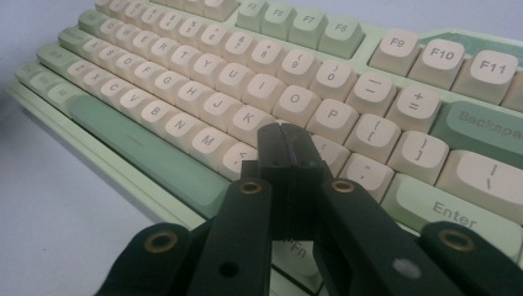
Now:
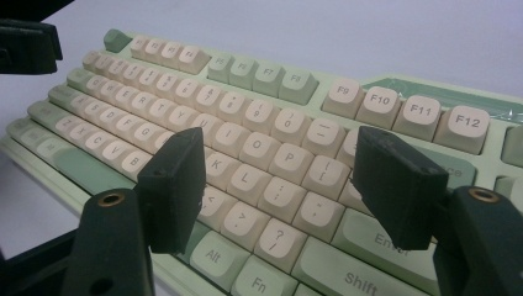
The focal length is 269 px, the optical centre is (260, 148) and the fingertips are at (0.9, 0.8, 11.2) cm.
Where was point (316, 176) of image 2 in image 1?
[363, 135]
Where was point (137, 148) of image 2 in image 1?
[156, 98]
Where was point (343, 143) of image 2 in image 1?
[395, 102]
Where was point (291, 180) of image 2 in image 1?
[333, 139]
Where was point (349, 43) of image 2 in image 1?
out of view
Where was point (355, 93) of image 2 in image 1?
[413, 45]
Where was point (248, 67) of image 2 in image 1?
[285, 13]
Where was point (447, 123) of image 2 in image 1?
[520, 85]
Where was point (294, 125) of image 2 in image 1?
[338, 79]
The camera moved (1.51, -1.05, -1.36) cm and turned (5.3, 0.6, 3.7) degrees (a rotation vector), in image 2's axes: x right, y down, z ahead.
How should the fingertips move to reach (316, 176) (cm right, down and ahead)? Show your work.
Same point in image 1: (363, 135)
Lens distortion: small
With the camera's turn undone = (363, 135) rotated by (-5.3, -0.6, -3.7) degrees = (359, 153)
Shift in x = 359 - 316 = 43 px
Pixels from centre = 359 - 260 = 99 px
Depth = (focal length · move right - pixels from centre · move ahead) / shift = (269 · 1.51 - 99 · (-1.36)) / 43 = (406.19 - (-134.64)) / 43 = 540.83 / 43 = 12.6 cm
Right of the camera = (x - centre x) · depth / focal length = (316 - 260) · 12.6 / 269 = 2.6 cm
Down from the camera = (y - centre y) · depth / focal length = (176 - 148) · 12.6 / 269 = 1.3 cm
Offset = (right, down, depth) - fingertips = (2.6, 1.3, 12.6) - (0.9, 0.8, 11.2) = (1.7, 0.5, 1.4) cm
If I closed now, would that point be between the fingertips? maybe
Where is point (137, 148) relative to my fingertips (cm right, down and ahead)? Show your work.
Same point in image 1: (156, 98)
Lens distortion: small
With the camera's turn undone = (156, 98) rotated by (-5.3, -0.6, -3.7) degrees = (152, 130)
Shift in y = 130 - 148 = -18 px
Pixels from centre = 130 - 148 = -18 px
Depth = (focal length · move down - pixels from centre · move ahead) / shift = (269 · (-1.05) - (-18) · (-1.36)) / (-18) = (-282.45 - 24.48) / (-18) = -306.93 / (-18) = 17.1 cm
Right of the camera = (x - centre x) · depth / focal length = (137 - 260) · 17.1 / 269 = -7.8 cm
Down from the camera = (y - centre y) · depth / focal length = (148 - 148) · 17.1 / 269 = 0.0 cm
Offset = (right, down, depth) - fingertips = (-7.8, 0.0, 17.1) - (0.9, 0.8, 11.2) = (-8.7, -0.8, 5.9) cm
If I closed now, would that point be between the fingertips? no
